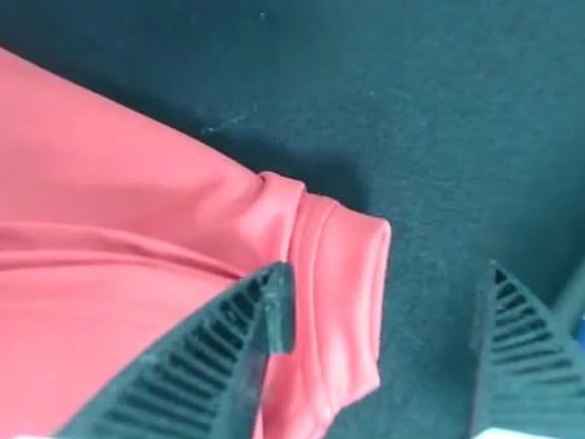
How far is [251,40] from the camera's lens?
216 mm

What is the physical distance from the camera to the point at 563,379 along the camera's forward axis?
0.09 metres

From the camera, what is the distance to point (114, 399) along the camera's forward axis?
8.9 centimetres

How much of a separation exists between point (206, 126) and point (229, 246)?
2.26 inches

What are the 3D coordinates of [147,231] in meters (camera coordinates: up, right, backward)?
(-0.003, -0.044, -0.181)

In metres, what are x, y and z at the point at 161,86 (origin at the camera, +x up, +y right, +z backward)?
(0.049, -0.048, -0.214)

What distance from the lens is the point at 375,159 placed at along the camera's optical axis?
0.22 metres

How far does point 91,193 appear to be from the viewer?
0.18 m

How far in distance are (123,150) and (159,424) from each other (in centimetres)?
11.2

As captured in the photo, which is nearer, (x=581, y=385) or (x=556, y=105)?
(x=581, y=385)

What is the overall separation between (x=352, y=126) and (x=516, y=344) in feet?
0.44

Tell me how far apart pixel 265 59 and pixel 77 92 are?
6.9 cm

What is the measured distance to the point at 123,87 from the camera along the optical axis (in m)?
0.21

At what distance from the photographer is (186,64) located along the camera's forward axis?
21.4cm

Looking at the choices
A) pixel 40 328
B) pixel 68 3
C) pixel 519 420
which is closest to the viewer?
pixel 519 420

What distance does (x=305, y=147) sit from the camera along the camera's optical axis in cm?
22.0

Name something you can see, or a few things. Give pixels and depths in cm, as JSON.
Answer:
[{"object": "red shirt", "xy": [104, 261], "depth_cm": 17.3}]

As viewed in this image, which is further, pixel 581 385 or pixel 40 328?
pixel 40 328
